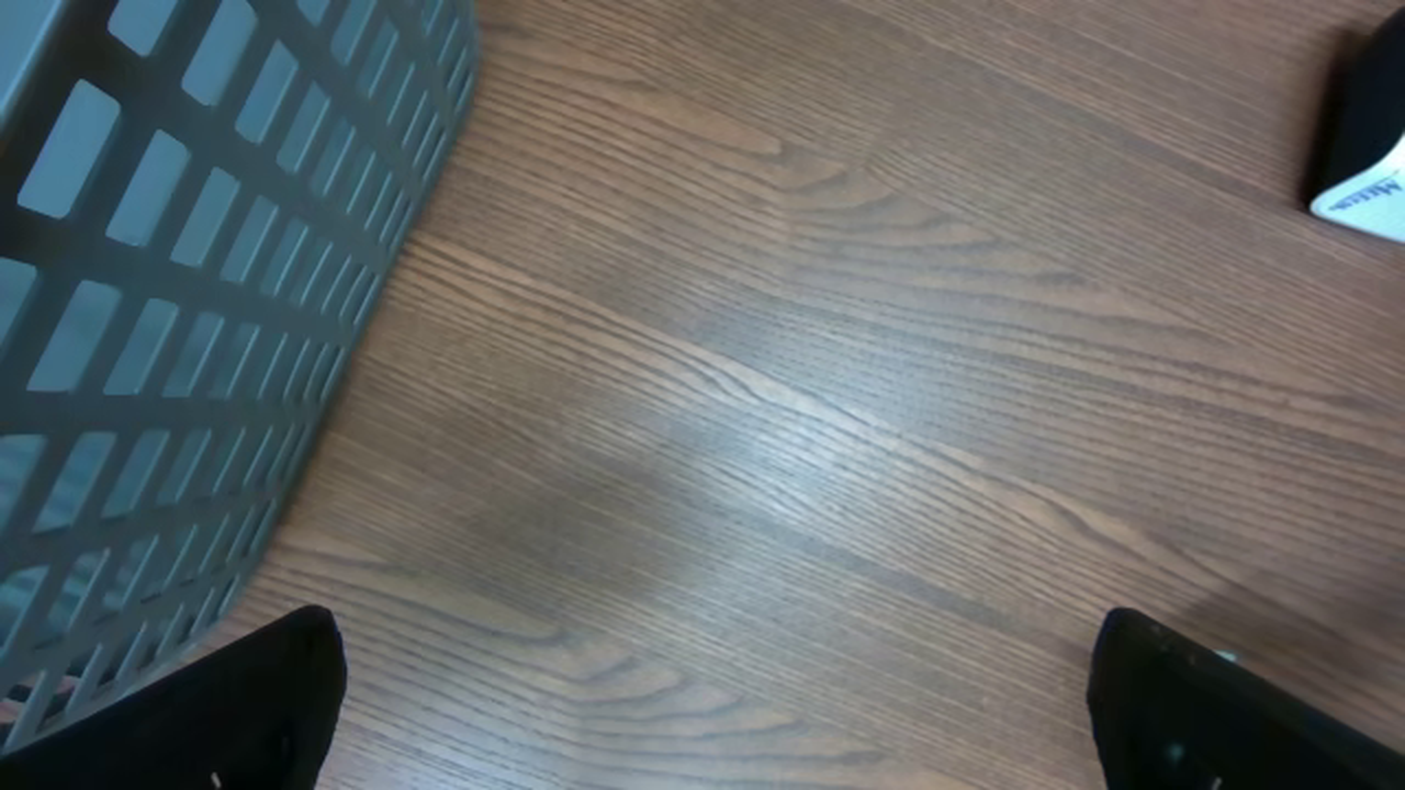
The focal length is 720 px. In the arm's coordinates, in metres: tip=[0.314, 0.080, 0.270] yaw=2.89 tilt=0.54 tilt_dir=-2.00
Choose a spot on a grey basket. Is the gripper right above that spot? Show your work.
Grey basket: pixel (231, 128)
Where the gripper would land: (648, 502)
Error right in the picture ≈ -0.111 m
Error up in the picture ≈ 0.107 m
Picture right, in the arm's axes = (cos(yaw), sin(yaw)) = (cos(2.89), sin(2.89)) = (-0.969, 0.249)
Picture up, in the arm's axes = (-sin(yaw), cos(yaw)) = (-0.249, -0.969)
Move = error right · picture right + error up · picture up = -0.111 · (-0.969, 0.249) + 0.107 · (-0.249, -0.969) = (0.081, -0.131) m
Goal = tip + move = (0.314, 0.080) + (0.081, -0.131) = (0.395, -0.051) m
Distance to move = √(0.081² + (-0.131)²) = 0.154 m
Lined up (within 0.02 m)? 0.154 ≥ 0.02, so no
